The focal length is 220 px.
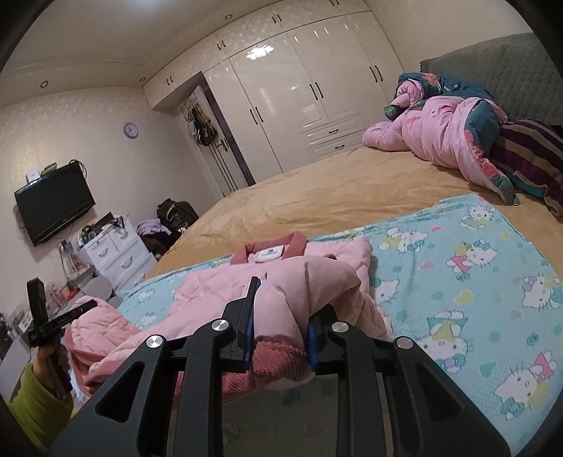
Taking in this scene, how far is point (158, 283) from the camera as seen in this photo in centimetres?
80.5

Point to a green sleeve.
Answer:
[36, 408]

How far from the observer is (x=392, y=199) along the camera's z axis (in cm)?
64.8

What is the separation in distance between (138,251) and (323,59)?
2.81 m

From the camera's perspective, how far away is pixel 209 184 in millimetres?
3491

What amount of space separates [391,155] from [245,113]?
195.4 cm

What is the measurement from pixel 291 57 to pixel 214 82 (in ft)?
3.34

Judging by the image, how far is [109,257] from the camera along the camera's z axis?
4.317ft

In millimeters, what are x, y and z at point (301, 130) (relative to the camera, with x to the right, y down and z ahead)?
(247, -1203, 2392)

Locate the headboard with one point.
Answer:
(493, 63)

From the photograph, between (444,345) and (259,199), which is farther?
(259,199)

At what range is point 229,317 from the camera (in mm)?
84

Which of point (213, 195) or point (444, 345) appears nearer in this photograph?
point (444, 345)

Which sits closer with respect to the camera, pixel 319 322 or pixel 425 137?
pixel 319 322

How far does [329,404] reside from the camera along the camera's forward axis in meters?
0.21

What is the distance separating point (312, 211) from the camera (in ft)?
2.73

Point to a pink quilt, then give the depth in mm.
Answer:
[446,134], 523 mm

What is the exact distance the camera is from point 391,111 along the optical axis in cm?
109.7

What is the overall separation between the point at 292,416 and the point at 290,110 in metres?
2.68

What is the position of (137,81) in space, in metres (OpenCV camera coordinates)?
(-2.050, -2.145, 2.015)
